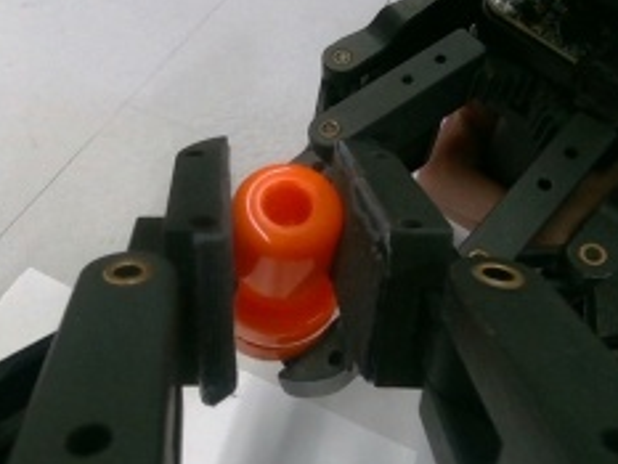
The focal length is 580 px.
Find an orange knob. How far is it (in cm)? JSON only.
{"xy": [285, 200], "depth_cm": 10.0}
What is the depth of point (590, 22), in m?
0.13
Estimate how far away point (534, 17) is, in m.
0.14
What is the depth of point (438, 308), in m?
0.08
